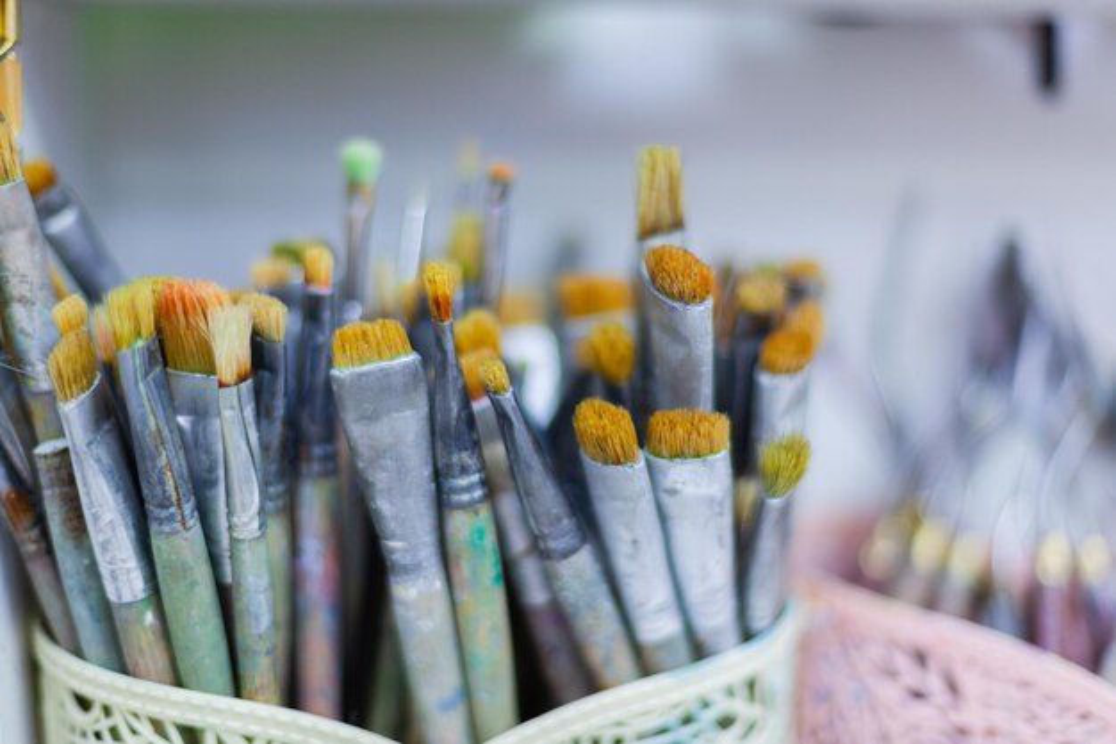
[INFO] direct distance the brush tip seen at x=687, y=434–the yellow bristle seen at x=188, y=323: 111 mm
[INFO] the yellow bristle seen at x=188, y=323 z distance from camera: 373 mm
[INFO] the paintbrush seen at x=469, y=527 camera depth: 383 mm
[INFO] the silver ferrule seen at x=109, y=495 range from camera: 371 mm
[INFO] camera depth of the surface at x=209, y=471: 382 mm
[INFO] depth at the brush tip seen at x=687, y=434: 377 mm
[INFO] distance from the silver ferrule seen at x=109, y=495 to the paintbrush seen at x=469, y=527: 78 mm
